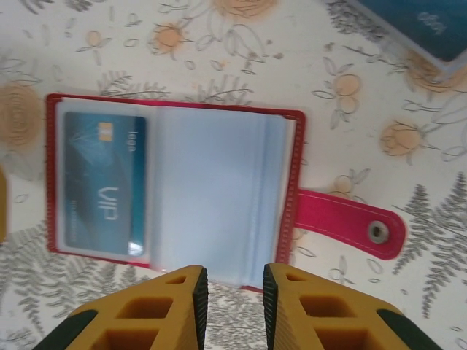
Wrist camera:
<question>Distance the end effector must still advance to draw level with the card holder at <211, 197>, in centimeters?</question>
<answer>7.4cm.</answer>
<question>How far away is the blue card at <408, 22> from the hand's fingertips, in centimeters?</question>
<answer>13.2cm.</answer>
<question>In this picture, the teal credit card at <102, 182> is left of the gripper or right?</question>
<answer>Left.</answer>
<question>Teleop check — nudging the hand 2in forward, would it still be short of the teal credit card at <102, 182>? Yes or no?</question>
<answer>Yes.</answer>
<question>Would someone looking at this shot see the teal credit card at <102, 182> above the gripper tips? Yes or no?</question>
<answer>Yes.</answer>
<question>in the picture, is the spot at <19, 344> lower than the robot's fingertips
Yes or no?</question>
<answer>Yes.</answer>
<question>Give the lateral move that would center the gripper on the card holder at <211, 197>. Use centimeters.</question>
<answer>Left 1.3cm.</answer>
